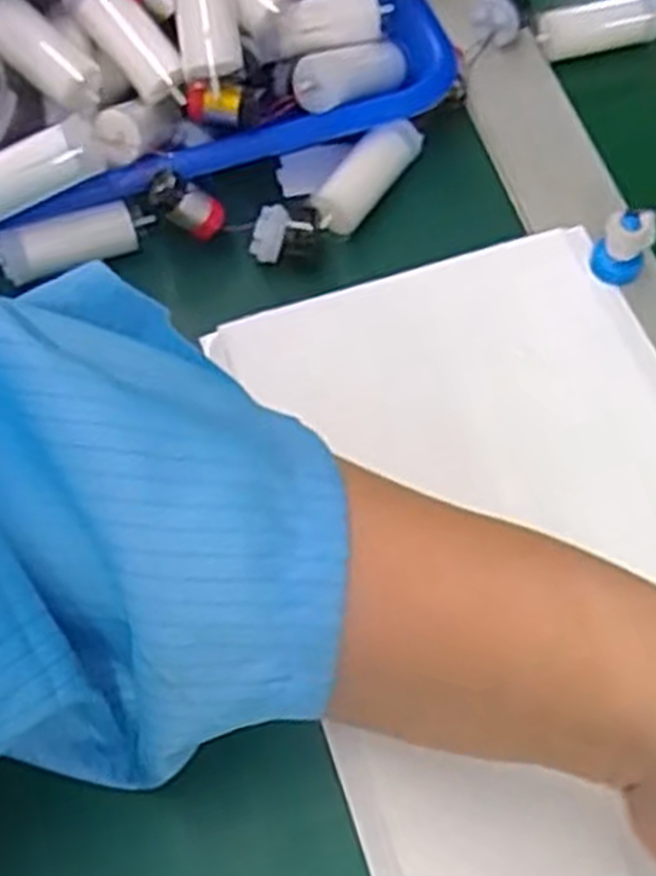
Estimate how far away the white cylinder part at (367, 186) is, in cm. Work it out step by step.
Edge pixels: (410, 122), (321, 229)
Real span ≈ 5.4 cm
Span in the image = √((410 − 321)² + (229 − 122)²) = 139 px
Focal length ≈ 1020 px
Depth = focal length × real span / span in the image = 1020 × 5.4 / 139 = 39.6 cm
